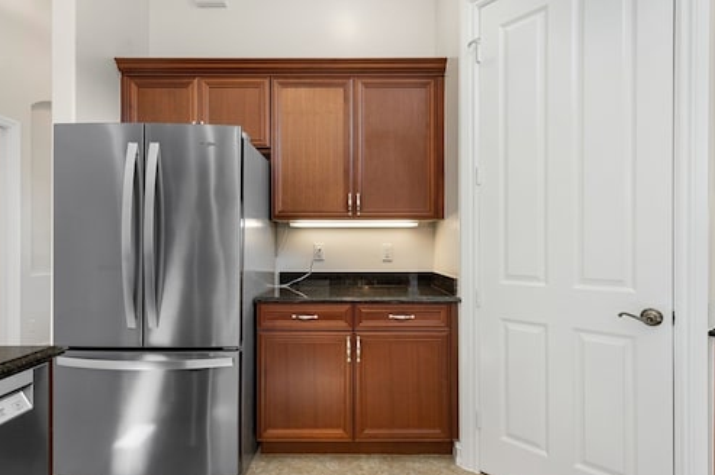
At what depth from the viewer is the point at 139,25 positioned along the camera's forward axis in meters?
2.90

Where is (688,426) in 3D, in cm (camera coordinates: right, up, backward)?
(128, -74, -156)

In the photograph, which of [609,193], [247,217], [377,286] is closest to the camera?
[609,193]

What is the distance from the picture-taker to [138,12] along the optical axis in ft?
9.45

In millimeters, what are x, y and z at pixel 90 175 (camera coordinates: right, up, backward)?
(-1316, 300, -1942)

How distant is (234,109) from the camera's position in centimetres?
264

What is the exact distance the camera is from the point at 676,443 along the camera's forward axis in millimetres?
1586

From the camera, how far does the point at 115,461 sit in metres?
1.92

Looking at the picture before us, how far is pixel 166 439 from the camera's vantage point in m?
1.93

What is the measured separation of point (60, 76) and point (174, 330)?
1548mm

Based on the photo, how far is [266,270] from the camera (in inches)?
101

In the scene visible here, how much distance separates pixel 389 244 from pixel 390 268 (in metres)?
0.19

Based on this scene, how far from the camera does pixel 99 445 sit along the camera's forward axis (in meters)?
1.92

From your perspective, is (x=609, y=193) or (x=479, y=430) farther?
(x=479, y=430)

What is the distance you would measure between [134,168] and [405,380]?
182cm

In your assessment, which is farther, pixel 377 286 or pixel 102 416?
pixel 377 286

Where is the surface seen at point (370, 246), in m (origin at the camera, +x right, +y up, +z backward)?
(0.10, -0.08, -3.02)

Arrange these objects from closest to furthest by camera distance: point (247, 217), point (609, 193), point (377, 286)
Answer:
1. point (609, 193)
2. point (247, 217)
3. point (377, 286)

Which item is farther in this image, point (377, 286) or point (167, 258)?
point (377, 286)

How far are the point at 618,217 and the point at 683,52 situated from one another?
0.66 meters

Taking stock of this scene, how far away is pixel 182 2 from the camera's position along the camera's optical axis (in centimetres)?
305

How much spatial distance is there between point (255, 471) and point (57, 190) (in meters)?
1.79

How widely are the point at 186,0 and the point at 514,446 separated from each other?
3.69 metres
